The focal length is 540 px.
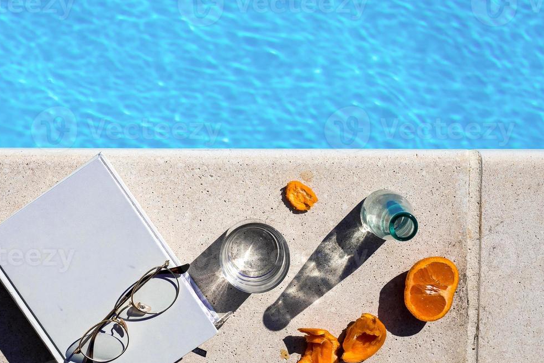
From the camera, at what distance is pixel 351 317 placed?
270 cm

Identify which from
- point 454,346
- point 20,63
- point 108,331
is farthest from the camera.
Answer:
point 20,63

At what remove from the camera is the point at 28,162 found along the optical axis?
252cm

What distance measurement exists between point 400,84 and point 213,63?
1.34 metres

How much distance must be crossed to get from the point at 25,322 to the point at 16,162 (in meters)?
0.77

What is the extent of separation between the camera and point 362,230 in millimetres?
2688

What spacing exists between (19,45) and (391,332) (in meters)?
3.00

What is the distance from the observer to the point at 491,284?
109 inches

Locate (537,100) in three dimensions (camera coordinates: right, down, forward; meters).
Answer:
(1.90, -0.58, 3.97)

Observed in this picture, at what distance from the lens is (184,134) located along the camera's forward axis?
12.3 feet

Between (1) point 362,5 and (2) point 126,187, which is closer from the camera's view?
(2) point 126,187

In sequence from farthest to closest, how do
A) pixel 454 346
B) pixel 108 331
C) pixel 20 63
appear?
pixel 20 63 → pixel 454 346 → pixel 108 331

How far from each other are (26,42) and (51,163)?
150 centimetres

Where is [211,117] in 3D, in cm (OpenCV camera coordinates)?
(-43, -45, 377)

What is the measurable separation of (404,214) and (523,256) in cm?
82

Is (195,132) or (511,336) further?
(195,132)

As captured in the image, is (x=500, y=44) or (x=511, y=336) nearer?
(x=511, y=336)

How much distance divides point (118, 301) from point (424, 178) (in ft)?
5.10

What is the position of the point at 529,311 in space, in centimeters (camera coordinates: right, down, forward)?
(127, 64, 279)

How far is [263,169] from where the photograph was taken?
2615 mm

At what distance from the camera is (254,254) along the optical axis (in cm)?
249

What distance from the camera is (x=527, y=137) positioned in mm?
3987

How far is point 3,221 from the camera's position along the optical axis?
91.1 inches
